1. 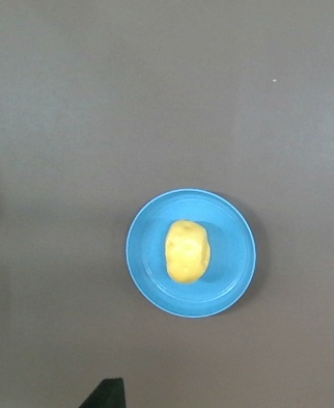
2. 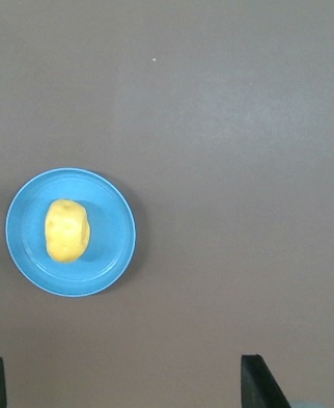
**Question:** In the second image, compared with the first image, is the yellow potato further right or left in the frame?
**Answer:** left

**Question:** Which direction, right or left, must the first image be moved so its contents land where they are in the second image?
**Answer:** left

